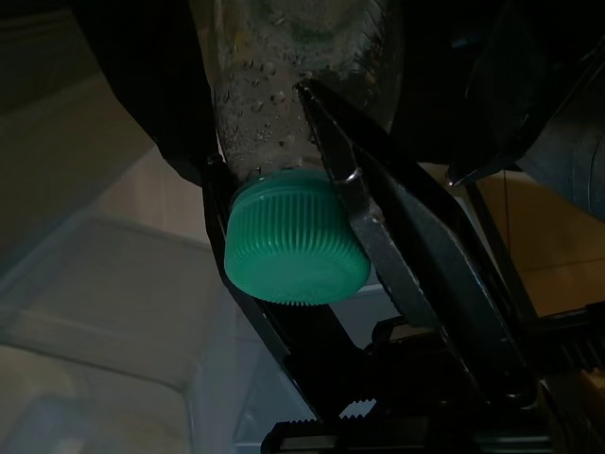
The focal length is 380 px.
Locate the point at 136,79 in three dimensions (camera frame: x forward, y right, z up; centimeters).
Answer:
(7.1, -3.1, 2.9)

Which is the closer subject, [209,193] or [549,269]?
[209,193]

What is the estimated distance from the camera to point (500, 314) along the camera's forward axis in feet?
0.247

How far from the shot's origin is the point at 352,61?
0.088m

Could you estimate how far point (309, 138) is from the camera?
0.262ft

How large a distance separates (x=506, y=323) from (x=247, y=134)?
0.225 ft

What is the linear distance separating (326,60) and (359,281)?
51mm

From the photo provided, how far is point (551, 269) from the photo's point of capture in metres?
0.937

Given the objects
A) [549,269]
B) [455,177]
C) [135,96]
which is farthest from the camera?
[549,269]

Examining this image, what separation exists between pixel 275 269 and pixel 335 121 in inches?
1.32

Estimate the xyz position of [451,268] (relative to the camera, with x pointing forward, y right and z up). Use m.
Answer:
(0.075, 0.030, -0.007)

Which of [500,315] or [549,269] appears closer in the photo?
[500,315]

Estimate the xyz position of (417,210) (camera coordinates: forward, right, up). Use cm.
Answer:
(7.6, 2.3, 0.5)

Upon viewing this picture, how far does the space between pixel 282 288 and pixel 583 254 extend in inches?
43.25

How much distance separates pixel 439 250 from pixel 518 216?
966 millimetres

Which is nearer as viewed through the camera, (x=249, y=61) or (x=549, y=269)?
(x=249, y=61)

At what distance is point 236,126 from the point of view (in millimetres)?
88

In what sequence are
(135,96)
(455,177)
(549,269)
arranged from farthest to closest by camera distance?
(549,269), (455,177), (135,96)

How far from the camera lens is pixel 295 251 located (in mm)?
71

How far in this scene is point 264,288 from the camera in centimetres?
8.0

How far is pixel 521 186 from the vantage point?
87.2 centimetres

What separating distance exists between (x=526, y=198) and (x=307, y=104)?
96.9 centimetres

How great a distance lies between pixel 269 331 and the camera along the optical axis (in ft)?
0.352
